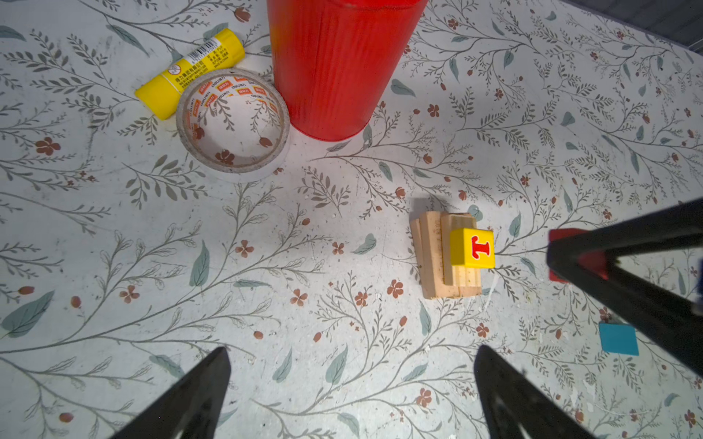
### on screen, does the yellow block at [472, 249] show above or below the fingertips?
The yellow block at [472, 249] appears above the fingertips in the photo.

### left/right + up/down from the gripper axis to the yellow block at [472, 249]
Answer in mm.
The in-plane displacement from the gripper axis to the yellow block at [472, 249] amounts to 99 mm to the right and 23 mm down.

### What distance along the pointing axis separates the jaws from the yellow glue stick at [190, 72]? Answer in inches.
Around 7.1 in to go.

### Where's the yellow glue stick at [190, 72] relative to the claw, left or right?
Left.

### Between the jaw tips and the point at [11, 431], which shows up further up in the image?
In the image, the jaw tips appear further up.

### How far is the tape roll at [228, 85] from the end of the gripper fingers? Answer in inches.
Approximately 9.5 in.

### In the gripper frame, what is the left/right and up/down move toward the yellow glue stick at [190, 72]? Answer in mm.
It's 135 mm to the left and 98 mm up.

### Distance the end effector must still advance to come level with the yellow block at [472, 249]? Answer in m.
It's 0.107 m.

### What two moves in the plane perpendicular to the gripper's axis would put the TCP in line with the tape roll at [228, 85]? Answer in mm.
To line the gripper up with the tape roll at [228, 85] in its own frame, it should move 111 mm to the left and 89 mm up.

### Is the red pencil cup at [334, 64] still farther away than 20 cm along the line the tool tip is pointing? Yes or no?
no

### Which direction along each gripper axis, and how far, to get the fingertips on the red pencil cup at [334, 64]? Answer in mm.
In the end effector's own frame, reaching the red pencil cup at [334, 64] takes a move of 9 mm to the left, 100 mm up and 129 mm forward.

